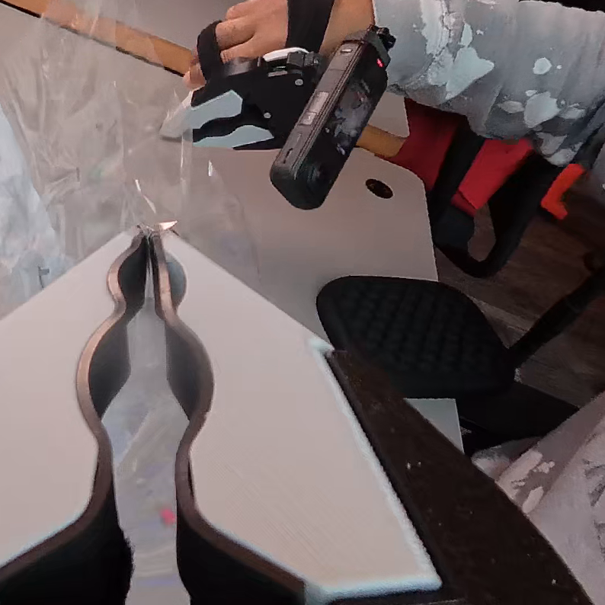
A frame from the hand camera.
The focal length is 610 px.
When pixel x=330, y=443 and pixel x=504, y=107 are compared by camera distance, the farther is pixel x=504, y=107.
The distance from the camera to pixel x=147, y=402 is 0.195 m.
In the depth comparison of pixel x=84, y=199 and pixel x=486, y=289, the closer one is pixel x=84, y=199.
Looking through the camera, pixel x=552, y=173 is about 1.201 m away.
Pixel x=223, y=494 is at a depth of 0.074 m.
